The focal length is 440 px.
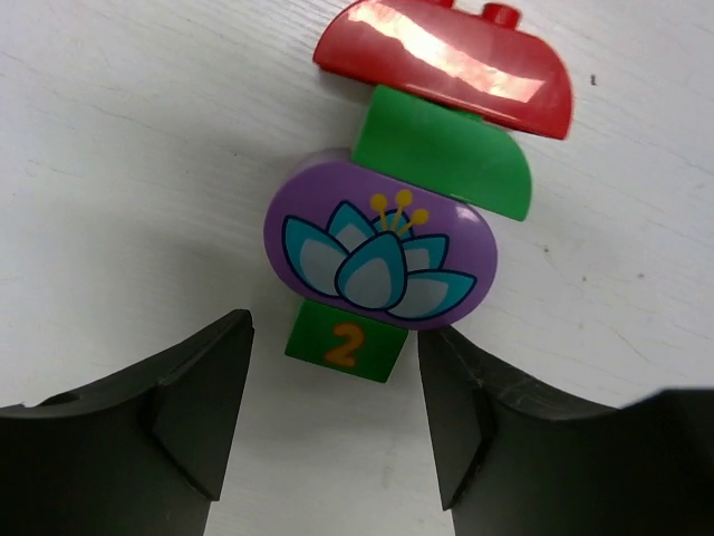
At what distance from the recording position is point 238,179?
0.452 ft

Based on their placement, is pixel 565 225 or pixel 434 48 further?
pixel 565 225

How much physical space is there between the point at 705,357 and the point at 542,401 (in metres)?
0.139

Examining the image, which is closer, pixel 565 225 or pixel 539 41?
pixel 539 41

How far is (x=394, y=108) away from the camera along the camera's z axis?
105 millimetres

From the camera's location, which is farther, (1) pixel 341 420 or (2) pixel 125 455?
(1) pixel 341 420

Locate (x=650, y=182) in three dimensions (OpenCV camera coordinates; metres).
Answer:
(0.098, -0.029, 0.140)

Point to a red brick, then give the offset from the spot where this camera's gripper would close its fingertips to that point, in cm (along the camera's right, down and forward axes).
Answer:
[446, 67], offset (2.9, -6.6, -4.4)

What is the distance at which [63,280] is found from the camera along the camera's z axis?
150 millimetres

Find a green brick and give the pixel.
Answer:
(446, 151)

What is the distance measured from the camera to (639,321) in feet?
0.522

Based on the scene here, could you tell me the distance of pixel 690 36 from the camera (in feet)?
0.409

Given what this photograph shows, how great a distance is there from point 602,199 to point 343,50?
9.6 cm

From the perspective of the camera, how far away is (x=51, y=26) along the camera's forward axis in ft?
0.398

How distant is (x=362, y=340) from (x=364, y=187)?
4.9 cm

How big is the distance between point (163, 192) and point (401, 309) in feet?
0.274

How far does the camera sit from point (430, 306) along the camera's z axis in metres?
0.121

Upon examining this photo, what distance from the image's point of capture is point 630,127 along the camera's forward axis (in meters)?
0.134

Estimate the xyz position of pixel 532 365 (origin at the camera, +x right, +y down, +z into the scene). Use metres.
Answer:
(0.070, 0.035, 0.166)
